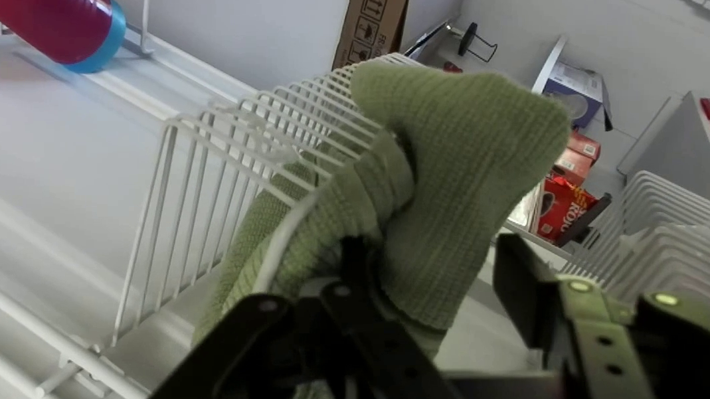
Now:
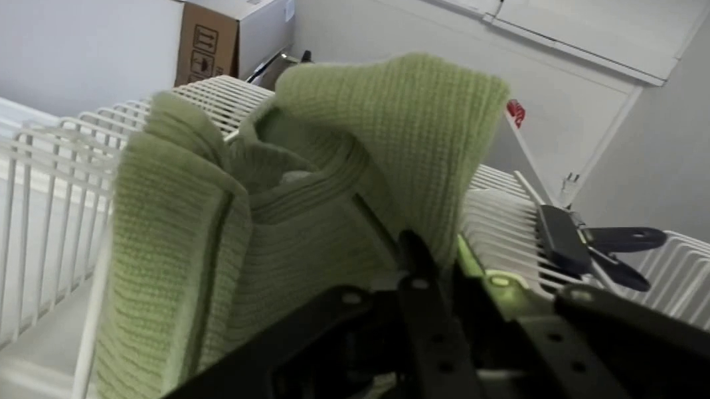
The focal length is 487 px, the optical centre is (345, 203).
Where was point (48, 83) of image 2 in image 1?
[225, 37]
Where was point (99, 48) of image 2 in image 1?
[273, 8]
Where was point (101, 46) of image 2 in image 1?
[275, 6]
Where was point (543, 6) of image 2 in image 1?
out of view
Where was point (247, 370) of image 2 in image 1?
on the gripper
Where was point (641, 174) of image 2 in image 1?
out of view
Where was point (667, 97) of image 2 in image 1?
out of view
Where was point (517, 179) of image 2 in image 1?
out of view
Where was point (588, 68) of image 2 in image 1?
out of view
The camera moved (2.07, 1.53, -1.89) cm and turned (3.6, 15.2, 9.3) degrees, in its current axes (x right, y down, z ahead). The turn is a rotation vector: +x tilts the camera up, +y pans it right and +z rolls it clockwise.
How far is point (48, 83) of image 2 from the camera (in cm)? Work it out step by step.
In image 1: (225, 37)
Lens distortion: small
Without the rotation = (225, 37) rotated by (-3.6, -15.2, -9.3) degrees = (52, 88)
Shift in y = 88 - 83 = 5 px, too small to triangulate
Depth ~ 108.0 cm
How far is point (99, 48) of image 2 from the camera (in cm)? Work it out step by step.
In image 1: (273, 8)
Lens distortion: small
Without the rotation = (273, 8) rotated by (-3.6, -15.2, -9.3) degrees = (105, 53)
Shift in x = 105 - 99 = 6 px, too small to triangulate
Depth ~ 101.8 cm
